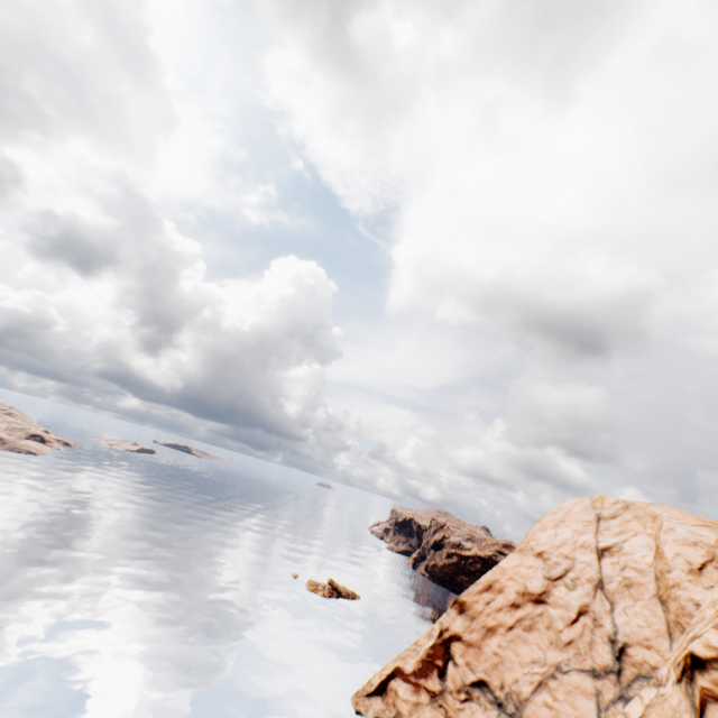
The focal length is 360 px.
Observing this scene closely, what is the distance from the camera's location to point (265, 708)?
33.1m

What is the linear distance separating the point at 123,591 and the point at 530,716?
156 ft

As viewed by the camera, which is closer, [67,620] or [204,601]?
[67,620]

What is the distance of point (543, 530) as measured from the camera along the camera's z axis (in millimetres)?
45094

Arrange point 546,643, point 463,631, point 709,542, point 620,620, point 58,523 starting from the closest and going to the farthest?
point 709,542 < point 620,620 < point 546,643 < point 463,631 < point 58,523

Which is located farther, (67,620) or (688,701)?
(67,620)

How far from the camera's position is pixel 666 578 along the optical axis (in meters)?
29.2

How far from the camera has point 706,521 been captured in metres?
32.1

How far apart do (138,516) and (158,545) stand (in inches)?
713

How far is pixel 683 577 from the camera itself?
27859mm

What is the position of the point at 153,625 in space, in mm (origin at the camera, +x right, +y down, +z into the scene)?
(-23403, 30291, 40812)

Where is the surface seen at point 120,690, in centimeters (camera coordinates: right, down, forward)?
(-2018, 2806, 3039)

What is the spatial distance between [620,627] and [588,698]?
6138 mm

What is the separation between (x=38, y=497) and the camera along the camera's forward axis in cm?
7250

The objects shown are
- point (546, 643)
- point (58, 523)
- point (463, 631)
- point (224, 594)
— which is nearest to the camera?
point (546, 643)

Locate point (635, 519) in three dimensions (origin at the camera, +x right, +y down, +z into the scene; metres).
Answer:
(29.13, 16.96, 37.81)

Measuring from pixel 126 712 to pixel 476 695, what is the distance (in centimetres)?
3213

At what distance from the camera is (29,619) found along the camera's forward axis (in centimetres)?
3581

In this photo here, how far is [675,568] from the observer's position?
2883cm

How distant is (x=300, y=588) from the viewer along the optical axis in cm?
6469

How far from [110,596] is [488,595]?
4621cm

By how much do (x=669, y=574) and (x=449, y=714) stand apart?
2502 cm

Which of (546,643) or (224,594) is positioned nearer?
(546,643)
